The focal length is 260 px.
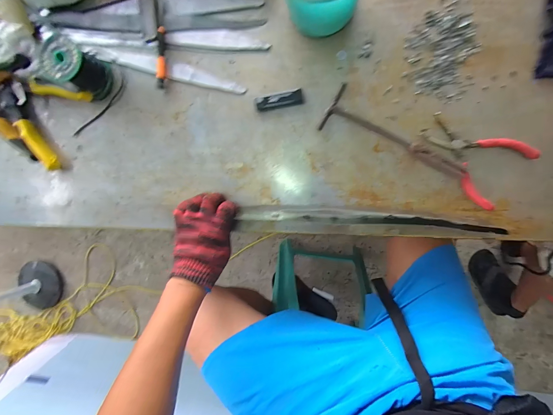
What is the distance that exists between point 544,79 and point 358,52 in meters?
0.259

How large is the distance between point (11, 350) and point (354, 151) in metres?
1.986

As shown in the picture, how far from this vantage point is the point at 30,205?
1.724 ft

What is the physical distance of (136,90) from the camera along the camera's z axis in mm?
462

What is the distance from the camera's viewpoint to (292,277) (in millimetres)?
800

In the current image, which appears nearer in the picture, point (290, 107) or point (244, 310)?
point (290, 107)

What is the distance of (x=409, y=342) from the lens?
410mm

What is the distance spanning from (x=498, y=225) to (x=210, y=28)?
542 mm

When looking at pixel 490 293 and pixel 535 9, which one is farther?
pixel 490 293

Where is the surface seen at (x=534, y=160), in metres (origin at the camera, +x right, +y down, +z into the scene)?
(0.370, -0.067, 0.371)

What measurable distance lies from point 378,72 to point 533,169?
10.42 inches

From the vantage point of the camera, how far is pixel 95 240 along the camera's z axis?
4.385 ft

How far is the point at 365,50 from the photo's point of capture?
39.7 cm

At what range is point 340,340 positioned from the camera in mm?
454

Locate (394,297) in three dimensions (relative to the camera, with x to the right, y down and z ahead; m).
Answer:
(0.228, 0.173, 0.500)

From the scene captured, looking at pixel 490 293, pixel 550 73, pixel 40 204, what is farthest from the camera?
pixel 490 293

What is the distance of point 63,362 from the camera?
3.978ft

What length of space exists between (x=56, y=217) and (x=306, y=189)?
492 mm

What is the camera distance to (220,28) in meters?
0.420

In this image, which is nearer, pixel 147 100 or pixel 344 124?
pixel 344 124

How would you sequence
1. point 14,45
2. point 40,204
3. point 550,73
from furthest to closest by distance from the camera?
point 40,204 > point 14,45 > point 550,73

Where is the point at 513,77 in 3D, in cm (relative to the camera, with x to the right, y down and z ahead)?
(33.8, -18.6, 37.0)

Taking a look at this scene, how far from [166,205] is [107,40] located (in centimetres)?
29.5
